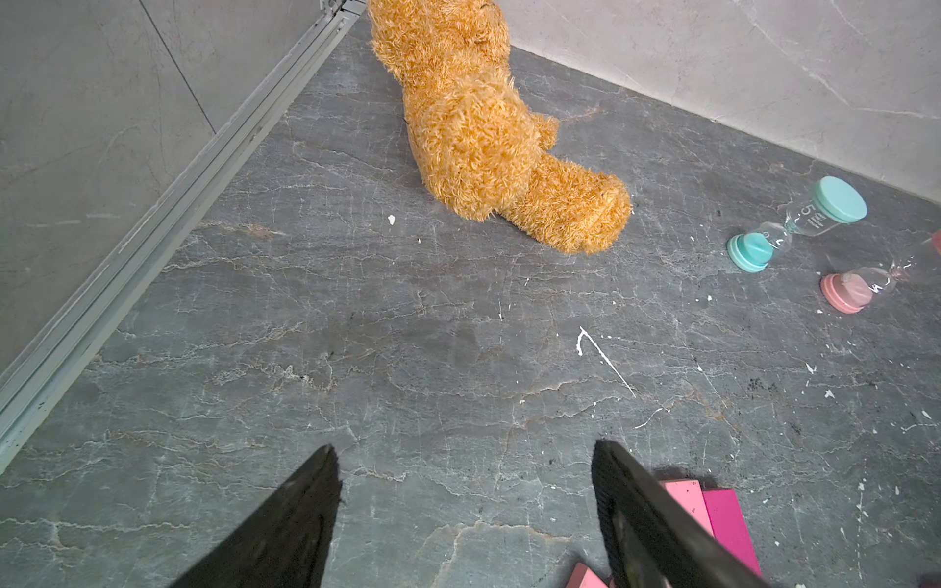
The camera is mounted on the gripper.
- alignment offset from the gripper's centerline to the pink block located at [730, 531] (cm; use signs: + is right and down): (18.6, 16.7)
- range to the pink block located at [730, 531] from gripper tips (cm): 26.0
